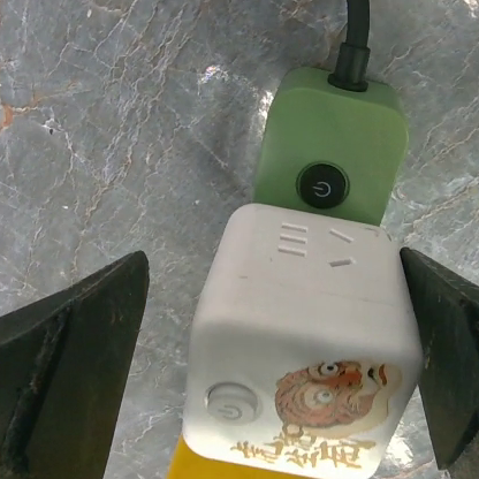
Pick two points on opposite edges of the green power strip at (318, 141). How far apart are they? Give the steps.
Actual span ≈ 4.4 cm
Edges: (264, 131), (402, 158)
Span in the image = √((402 − 264)² + (158 − 131)²) = 141 px
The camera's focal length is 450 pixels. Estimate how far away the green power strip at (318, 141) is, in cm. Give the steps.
Distance = focal length × actual span / span in the image = 450 × 4.4 / 141 = 14.0 cm
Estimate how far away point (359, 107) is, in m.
0.14
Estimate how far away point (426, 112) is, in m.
0.16
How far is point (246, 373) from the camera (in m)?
0.11
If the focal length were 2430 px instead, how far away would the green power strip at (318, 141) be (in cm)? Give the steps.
Distance = focal length × actual span / span in the image = 2430 × 4.4 / 141 = 75.8 cm
